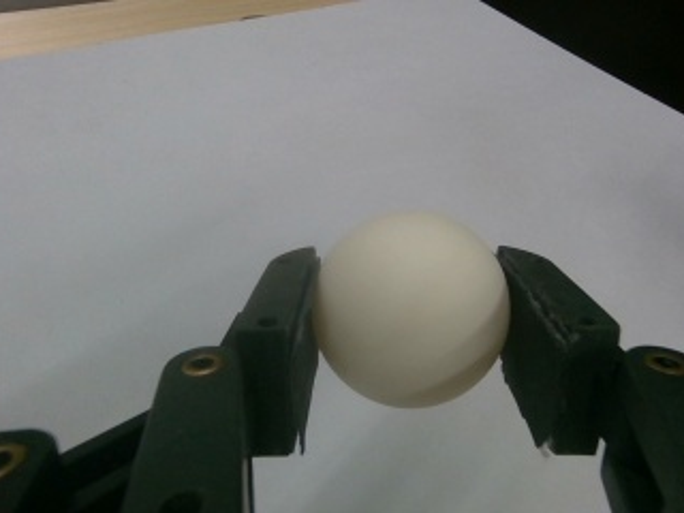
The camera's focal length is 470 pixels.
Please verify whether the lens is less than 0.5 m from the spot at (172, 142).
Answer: Yes.
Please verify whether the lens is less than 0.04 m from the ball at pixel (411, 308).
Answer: No.
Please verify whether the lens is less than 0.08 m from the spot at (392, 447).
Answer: No.
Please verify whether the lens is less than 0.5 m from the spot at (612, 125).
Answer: Yes.
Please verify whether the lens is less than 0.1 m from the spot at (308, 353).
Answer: Yes.
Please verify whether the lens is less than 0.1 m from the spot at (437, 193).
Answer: No.
